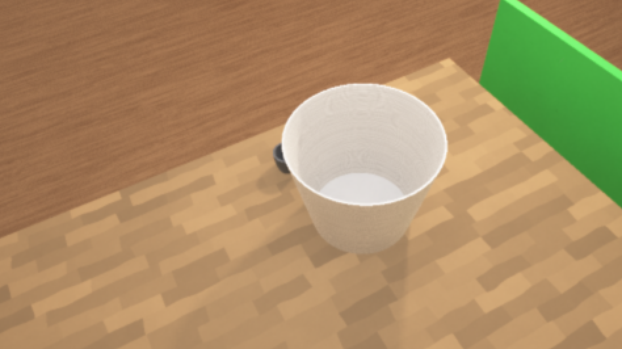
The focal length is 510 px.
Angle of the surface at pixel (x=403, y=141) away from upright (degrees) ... 11
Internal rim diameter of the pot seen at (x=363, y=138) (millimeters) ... 234
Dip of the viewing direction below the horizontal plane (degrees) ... 51
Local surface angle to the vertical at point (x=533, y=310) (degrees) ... 90
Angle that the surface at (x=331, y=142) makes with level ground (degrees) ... 79
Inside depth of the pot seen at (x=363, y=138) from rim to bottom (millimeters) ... 183
